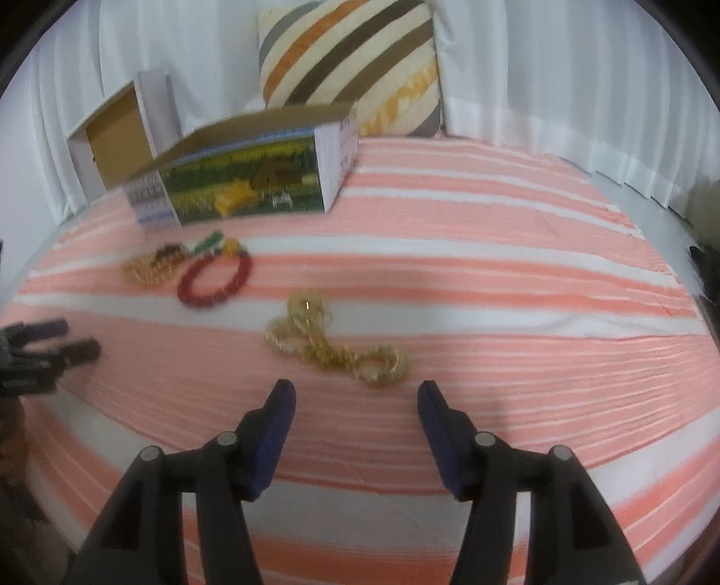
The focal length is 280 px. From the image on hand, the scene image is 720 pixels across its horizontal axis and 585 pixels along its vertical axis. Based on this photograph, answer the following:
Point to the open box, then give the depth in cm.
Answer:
(252,180), 22.8 cm

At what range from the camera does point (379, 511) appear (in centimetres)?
9.0

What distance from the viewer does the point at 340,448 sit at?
11.0cm

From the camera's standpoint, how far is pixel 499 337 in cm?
14.4

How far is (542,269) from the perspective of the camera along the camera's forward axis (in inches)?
7.25

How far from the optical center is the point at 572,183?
0.34m

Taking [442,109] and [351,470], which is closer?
[351,470]

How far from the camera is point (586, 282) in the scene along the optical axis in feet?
0.56

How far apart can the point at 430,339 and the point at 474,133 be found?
566 millimetres

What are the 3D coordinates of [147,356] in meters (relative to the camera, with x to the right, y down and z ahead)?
(-0.142, 0.031, 0.148)

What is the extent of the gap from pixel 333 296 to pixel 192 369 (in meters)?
0.10

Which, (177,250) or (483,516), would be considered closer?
(483,516)

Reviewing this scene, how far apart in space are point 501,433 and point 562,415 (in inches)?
1.57

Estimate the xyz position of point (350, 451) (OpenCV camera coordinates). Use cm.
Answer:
(-0.2, 6.1, 10.9)

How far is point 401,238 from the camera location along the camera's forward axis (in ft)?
0.71

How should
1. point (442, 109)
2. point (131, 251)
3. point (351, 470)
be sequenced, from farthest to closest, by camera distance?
point (442, 109) > point (131, 251) > point (351, 470)

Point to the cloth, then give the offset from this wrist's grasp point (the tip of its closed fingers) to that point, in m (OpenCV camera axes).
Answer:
(495, 279), offset (0.099, -0.059, 0.049)

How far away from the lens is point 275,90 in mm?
426

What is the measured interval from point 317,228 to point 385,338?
0.13 m
